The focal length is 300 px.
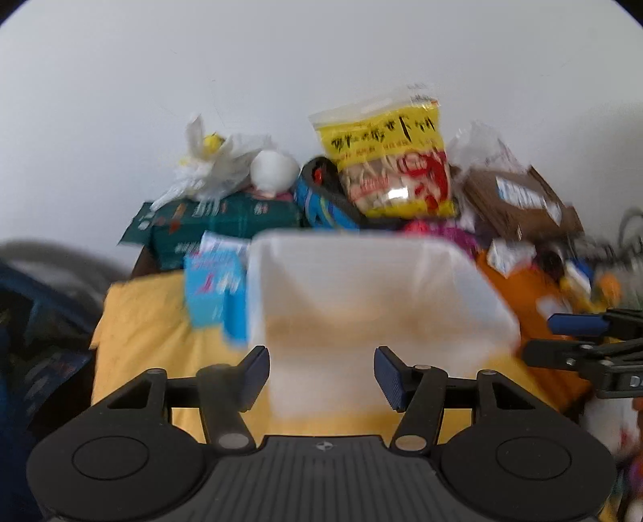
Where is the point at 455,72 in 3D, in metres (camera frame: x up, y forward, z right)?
(0.503, 0.524, 0.318)

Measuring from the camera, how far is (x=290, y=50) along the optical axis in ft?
1.500

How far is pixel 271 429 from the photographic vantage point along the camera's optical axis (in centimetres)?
29.3

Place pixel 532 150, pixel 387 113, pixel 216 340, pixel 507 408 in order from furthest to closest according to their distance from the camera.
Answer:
1. pixel 532 150
2. pixel 387 113
3. pixel 216 340
4. pixel 507 408

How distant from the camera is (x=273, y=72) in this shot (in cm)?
48.3

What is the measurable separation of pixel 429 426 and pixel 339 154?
0.590m

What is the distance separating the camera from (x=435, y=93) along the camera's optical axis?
50.8 cm

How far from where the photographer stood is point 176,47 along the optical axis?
1.298ft

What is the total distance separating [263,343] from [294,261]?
15.5 centimetres

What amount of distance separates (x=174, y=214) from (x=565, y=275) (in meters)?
0.735

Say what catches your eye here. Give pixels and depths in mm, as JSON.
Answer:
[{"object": "blue carton", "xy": [213, 289], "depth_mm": 369}, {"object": "translucent plastic bin", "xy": [362, 289], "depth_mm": 404}, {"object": "yellow snack bag", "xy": [390, 161], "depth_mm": 527}]

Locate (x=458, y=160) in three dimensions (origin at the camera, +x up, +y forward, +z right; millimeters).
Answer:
(267, 555, 295)

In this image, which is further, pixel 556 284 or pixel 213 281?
pixel 556 284

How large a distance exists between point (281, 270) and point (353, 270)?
91 mm

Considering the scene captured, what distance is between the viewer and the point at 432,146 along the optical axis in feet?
1.685

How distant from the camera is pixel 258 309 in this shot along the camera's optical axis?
0.804 ft

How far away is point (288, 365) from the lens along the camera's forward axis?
209 mm

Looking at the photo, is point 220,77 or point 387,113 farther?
point 387,113
